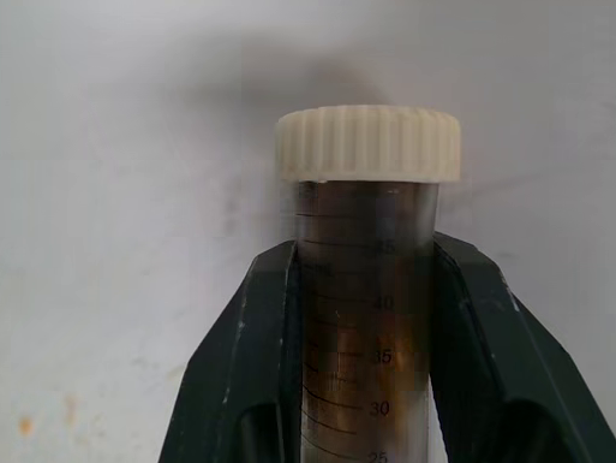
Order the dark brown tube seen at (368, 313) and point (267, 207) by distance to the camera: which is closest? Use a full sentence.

Comparing the dark brown tube seen at (368, 313) with point (267, 207), the nearer to the camera is the dark brown tube seen at (368, 313).

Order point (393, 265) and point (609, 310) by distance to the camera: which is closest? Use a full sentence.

Comparing point (393, 265) with point (609, 310), the nearer to the camera is point (393, 265).

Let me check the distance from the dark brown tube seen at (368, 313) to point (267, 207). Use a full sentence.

A string stretched from the dark brown tube seen at (368, 313) to point (267, 207) would measure 39mm.

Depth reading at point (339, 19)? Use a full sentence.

The photo places point (339, 19) at a depth of 98mm.

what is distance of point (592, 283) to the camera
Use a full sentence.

Relative to the camera, point (592, 283) sits at a depth of 99mm.

